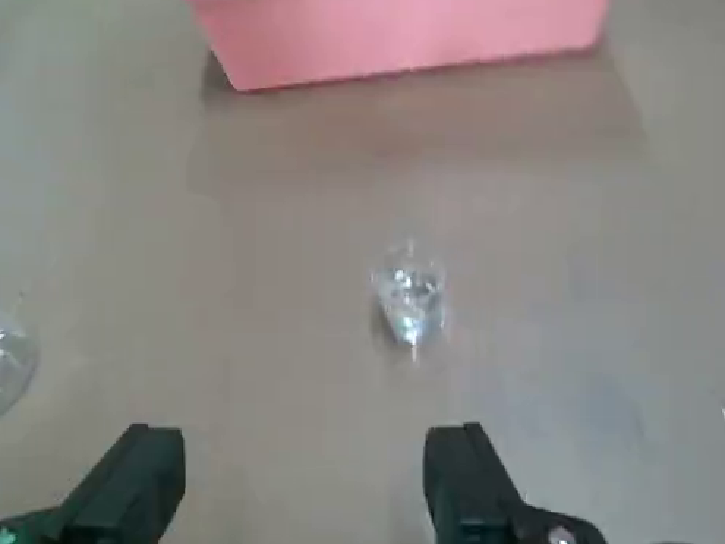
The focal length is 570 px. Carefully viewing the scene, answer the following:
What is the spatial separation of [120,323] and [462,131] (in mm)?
276

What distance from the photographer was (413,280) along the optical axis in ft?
1.16

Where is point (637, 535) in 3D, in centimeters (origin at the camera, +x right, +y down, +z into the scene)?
(12.6, 12.0, 26.4)

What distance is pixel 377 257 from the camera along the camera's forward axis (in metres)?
0.37

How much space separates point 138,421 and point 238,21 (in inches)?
11.49

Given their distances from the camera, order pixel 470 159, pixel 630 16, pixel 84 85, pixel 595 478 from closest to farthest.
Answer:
pixel 595 478 < pixel 470 159 < pixel 630 16 < pixel 84 85

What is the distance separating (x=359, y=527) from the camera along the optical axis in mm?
283

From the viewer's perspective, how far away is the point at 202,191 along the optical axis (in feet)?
1.40

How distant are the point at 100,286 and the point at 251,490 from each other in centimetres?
18.7

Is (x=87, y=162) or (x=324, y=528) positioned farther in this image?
(x=87, y=162)

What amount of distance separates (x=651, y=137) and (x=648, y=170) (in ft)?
0.10

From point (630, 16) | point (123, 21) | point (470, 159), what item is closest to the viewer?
point (470, 159)

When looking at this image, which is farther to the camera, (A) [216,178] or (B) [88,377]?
(A) [216,178]

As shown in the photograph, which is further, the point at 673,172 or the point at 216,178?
the point at 216,178

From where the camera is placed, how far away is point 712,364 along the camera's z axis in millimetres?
301

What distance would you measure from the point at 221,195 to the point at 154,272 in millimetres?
76

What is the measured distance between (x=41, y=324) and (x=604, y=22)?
0.49 metres

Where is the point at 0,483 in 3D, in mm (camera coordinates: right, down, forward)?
(-211, 123, 323)

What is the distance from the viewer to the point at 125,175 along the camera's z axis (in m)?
0.45

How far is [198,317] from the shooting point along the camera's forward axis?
0.36m

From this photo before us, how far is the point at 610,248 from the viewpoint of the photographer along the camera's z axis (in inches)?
13.65

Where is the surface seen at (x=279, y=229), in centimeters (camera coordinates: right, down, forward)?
(-5.9, -3.0, 39.4)

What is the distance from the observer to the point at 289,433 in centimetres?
31.4
